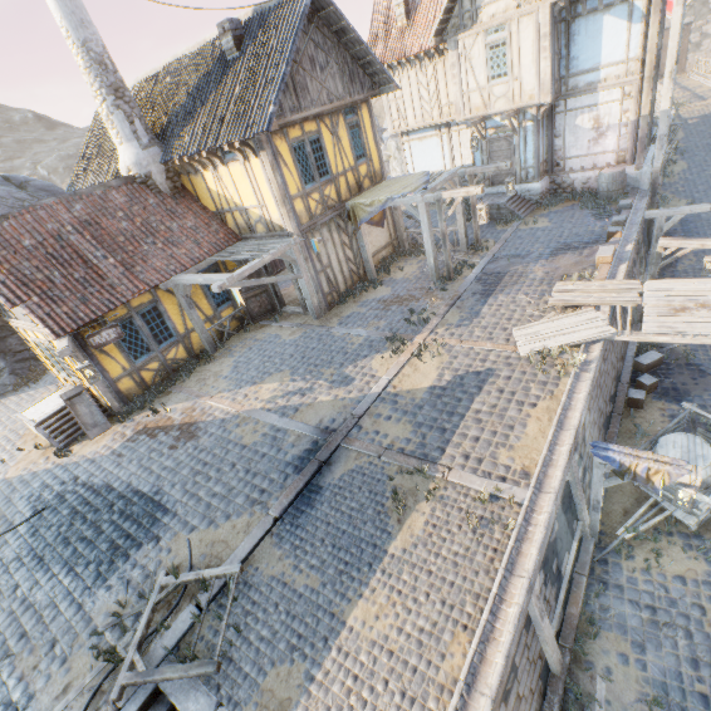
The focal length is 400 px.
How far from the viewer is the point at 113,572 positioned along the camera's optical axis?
746 cm

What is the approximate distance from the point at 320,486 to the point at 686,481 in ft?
20.6

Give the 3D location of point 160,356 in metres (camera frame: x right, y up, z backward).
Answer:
(-6.22, -0.03, -12.97)

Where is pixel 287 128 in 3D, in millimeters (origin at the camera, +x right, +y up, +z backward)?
(-2015, 6720, -12115)

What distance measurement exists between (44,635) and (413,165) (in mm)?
23742

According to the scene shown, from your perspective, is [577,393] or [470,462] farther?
[577,393]

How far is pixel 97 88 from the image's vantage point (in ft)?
41.3

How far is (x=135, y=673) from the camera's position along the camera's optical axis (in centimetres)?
564

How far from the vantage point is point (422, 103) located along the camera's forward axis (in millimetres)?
19982

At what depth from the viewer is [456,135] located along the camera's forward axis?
66.8 ft

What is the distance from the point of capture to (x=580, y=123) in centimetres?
1648

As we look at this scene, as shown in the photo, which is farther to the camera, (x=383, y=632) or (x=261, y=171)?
(x=261, y=171)

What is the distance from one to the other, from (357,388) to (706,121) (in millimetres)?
29712

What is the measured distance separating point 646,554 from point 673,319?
508 centimetres

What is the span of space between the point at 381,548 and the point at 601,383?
722 centimetres

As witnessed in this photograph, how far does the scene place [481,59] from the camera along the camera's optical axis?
16.4m

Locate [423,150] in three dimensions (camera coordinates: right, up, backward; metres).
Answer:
(3.73, 11.07, -21.87)

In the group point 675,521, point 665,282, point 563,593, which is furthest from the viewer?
point 665,282

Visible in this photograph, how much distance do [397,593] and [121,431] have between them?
30.7 ft

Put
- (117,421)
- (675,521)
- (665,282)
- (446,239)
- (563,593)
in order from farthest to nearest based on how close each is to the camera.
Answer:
(446,239), (117,421), (665,282), (675,521), (563,593)

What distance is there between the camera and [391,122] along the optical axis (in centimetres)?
2151

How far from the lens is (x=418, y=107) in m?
20.2

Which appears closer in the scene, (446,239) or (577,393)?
(577,393)
